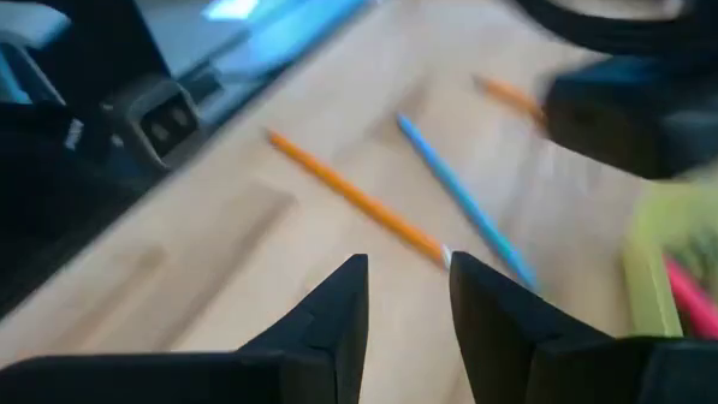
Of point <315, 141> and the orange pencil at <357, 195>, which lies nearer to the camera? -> The orange pencil at <357, 195>.
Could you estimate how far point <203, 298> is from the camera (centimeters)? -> 20.9 cm.
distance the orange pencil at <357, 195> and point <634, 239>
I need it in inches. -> 6.2 in.
